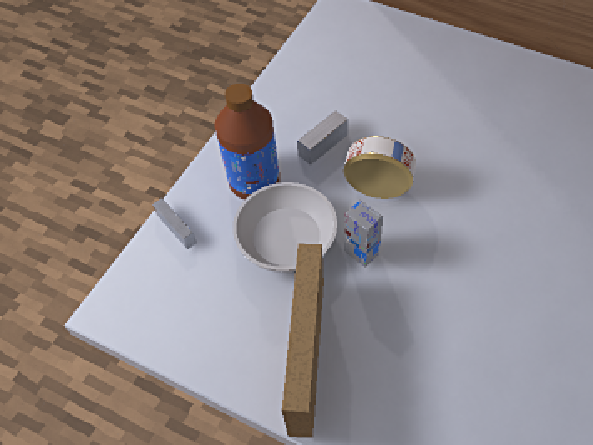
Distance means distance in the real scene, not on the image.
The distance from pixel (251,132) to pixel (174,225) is 0.15 m.
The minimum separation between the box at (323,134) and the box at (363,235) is 0.13 m.
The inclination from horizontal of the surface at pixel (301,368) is 0°.
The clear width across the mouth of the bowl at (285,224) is 0.11 m.
